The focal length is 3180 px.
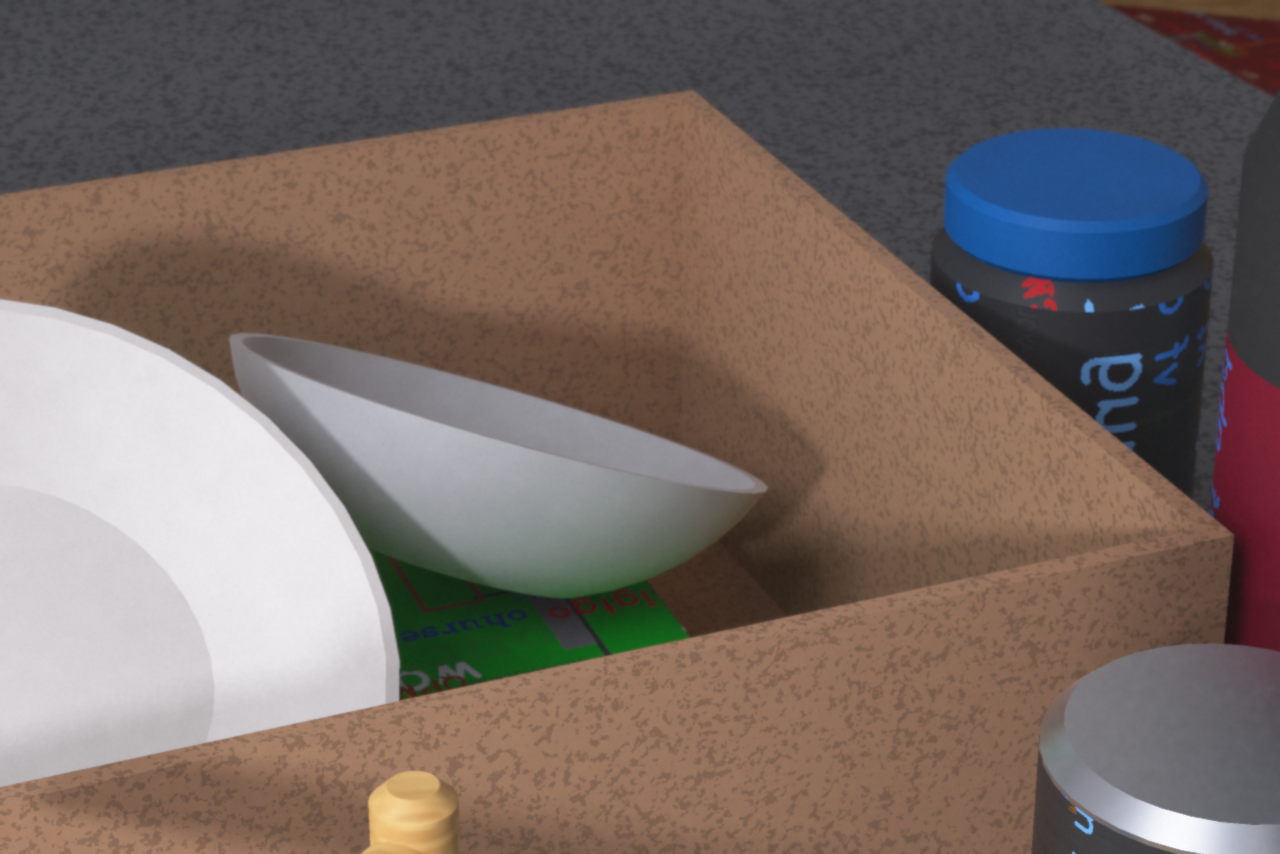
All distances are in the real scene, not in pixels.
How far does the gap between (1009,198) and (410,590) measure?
17.0 cm

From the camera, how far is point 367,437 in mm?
686

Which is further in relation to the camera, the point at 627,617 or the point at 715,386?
the point at 715,386

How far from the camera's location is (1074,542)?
66.3 cm

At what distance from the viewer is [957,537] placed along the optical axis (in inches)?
28.16

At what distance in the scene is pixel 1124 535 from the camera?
64.3 centimetres

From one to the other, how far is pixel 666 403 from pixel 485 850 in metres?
0.299

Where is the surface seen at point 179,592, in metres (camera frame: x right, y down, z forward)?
(-0.096, 0.034, 0.661)

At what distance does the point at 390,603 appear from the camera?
752 mm

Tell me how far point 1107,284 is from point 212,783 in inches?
10.23

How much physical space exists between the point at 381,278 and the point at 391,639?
0.175m

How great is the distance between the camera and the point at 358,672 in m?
0.649

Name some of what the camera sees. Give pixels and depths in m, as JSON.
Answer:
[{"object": "bowl", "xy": [486, 481], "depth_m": 0.683}]

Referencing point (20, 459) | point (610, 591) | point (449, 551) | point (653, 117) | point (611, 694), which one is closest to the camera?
point (611, 694)

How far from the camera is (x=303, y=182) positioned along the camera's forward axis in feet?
2.586

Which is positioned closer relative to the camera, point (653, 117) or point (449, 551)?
point (449, 551)

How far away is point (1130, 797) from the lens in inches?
20.79

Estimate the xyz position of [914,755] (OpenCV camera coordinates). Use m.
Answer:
(0.052, 0.062, 0.604)
